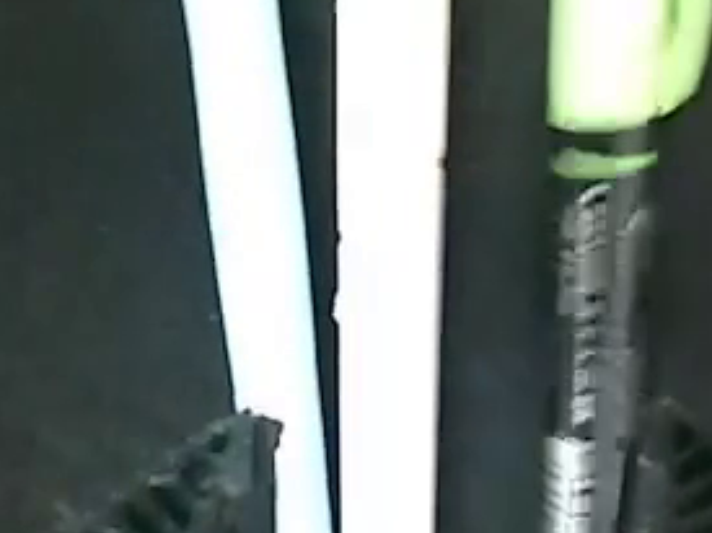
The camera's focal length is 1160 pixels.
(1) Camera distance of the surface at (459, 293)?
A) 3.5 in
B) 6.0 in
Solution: B
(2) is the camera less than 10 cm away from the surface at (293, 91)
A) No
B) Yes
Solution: A
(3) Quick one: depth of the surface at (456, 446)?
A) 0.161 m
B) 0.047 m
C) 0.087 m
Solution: A
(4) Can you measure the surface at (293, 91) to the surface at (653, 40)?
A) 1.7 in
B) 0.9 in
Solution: A
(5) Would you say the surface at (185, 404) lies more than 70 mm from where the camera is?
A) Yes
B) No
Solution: A
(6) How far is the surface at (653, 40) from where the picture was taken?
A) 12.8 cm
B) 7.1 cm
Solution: A
